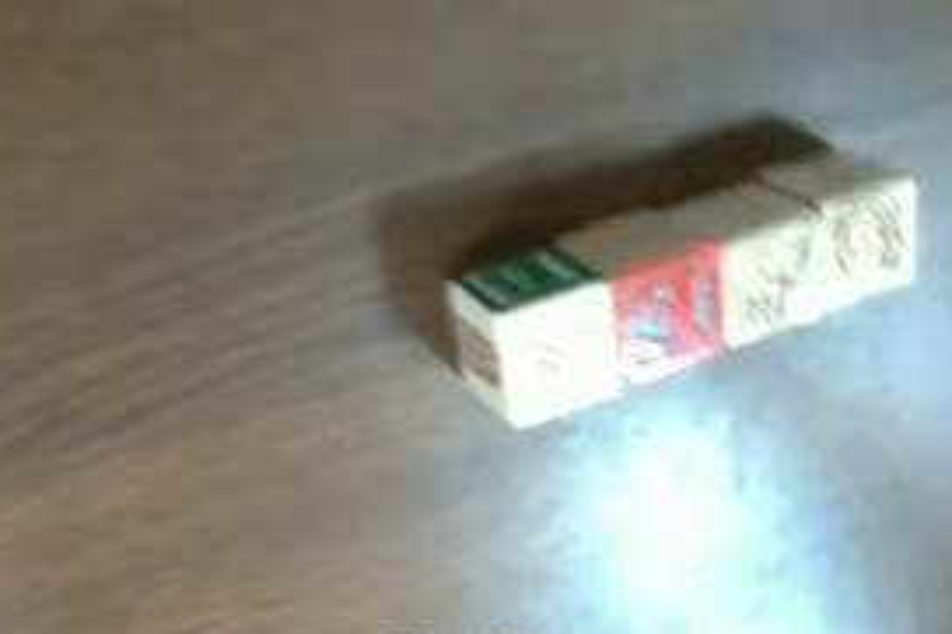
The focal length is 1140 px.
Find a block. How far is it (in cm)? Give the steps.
Position in the image: (526, 306)
Endpoints: (461, 362), (610, 312)
Size in the image = sqrt((610 - 461)^2 + (362 - 312)^2) = 157 px
Real size ≈ 3.9 cm
Depth = focal length * real size / size in the image = 1140 * 3.9 / 157 = 28.3 cm
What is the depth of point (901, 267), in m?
0.303
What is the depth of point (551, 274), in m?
0.277
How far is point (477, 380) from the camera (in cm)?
28.6
